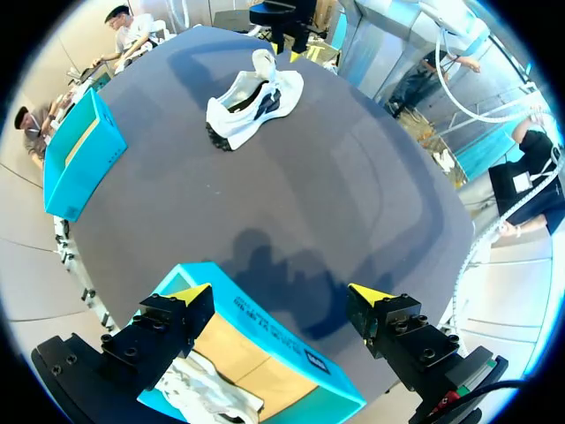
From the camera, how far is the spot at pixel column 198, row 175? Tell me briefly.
36.5 centimetres or so.
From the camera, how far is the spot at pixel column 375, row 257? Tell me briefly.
36.1 centimetres or so.
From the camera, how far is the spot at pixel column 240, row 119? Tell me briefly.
33.2 centimetres or so.
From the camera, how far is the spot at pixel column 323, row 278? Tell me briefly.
34.3 centimetres or so.
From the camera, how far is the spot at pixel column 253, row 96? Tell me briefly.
36.5 centimetres or so.
